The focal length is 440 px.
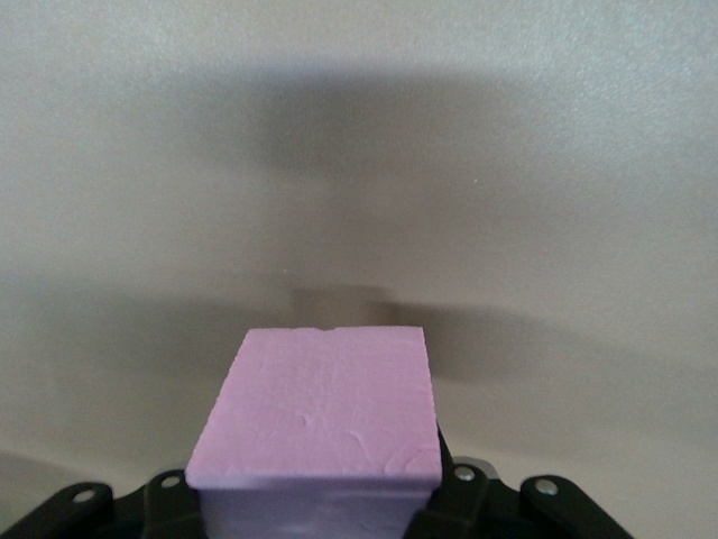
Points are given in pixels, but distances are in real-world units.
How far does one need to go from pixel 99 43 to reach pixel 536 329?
217 millimetres

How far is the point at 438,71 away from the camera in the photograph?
0.15 m

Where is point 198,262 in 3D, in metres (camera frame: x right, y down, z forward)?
(-0.078, -0.004, 0.207)

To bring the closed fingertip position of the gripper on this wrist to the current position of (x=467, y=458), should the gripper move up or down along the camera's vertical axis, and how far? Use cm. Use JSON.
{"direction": "down", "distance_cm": 3.2}

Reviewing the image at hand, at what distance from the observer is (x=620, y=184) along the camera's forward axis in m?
0.16

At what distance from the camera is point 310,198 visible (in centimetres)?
18.3

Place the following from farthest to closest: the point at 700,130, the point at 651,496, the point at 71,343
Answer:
the point at 71,343, the point at 651,496, the point at 700,130

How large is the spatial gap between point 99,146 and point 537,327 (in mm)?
209

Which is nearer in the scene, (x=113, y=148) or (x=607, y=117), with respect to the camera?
(x=607, y=117)

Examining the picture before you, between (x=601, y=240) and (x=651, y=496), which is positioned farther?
(x=651, y=496)

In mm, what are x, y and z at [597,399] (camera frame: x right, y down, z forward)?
(104, 57, 191)

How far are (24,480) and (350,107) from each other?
0.35 m

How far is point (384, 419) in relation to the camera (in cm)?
12.0

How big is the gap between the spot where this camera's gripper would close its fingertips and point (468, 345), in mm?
71

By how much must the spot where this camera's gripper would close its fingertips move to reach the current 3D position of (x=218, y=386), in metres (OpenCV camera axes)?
(-0.067, 0.003, 0.071)

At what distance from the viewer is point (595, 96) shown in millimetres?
148

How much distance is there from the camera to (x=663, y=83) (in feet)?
0.47

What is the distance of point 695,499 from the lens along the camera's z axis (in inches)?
7.88

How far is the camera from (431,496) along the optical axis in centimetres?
10.3

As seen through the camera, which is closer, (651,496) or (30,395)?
(651,496)

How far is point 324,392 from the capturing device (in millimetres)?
130

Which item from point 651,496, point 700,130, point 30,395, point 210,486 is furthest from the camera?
point 30,395

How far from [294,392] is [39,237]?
0.18 meters

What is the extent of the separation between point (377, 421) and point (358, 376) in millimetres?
19

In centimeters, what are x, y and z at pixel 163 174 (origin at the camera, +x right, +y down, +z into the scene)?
(-8.9, -4.3, 19.3)

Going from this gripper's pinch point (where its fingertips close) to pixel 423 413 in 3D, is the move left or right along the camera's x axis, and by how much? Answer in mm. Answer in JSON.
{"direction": "right", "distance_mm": 28}

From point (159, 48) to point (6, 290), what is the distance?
167 millimetres
